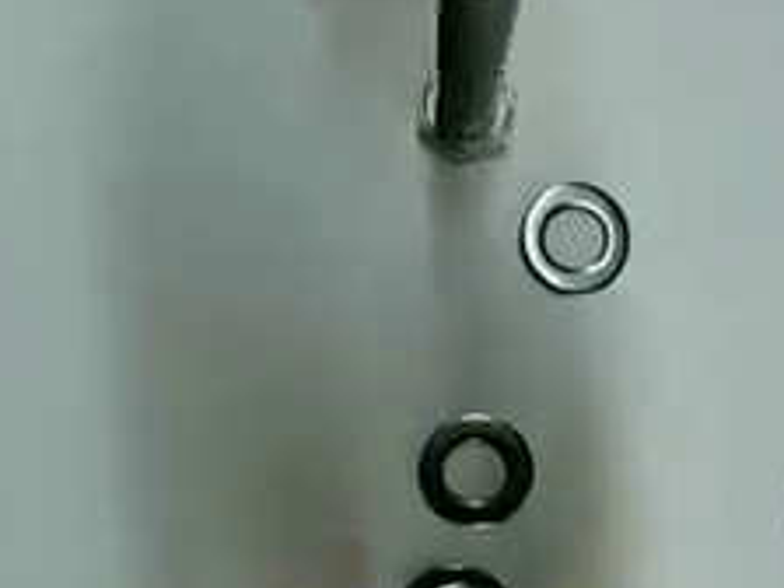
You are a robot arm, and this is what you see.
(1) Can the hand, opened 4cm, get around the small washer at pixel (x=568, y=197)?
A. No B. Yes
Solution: B.
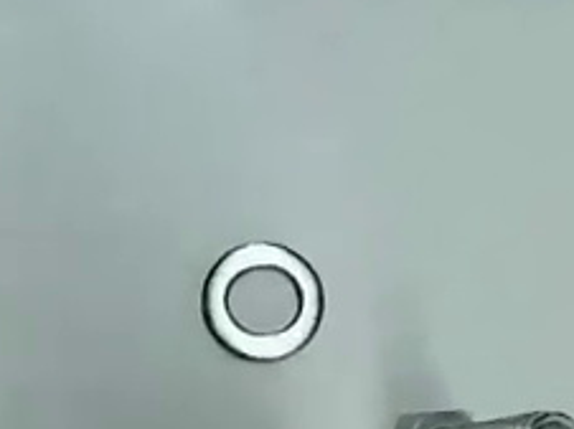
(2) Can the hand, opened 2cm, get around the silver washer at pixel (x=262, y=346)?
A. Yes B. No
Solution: B.
